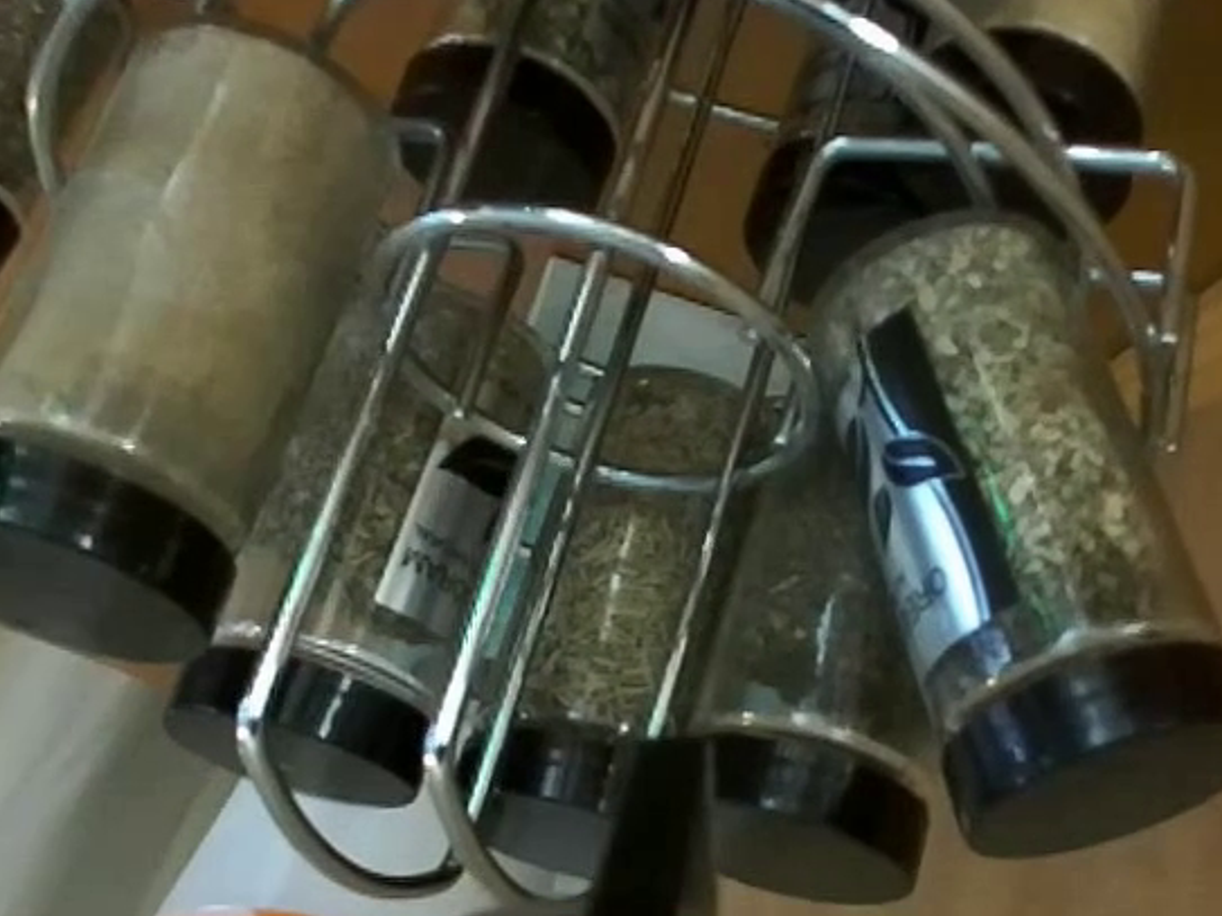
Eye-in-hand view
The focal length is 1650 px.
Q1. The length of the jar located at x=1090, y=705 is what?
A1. 0.095 meters

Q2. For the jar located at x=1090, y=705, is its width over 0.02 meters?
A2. Yes

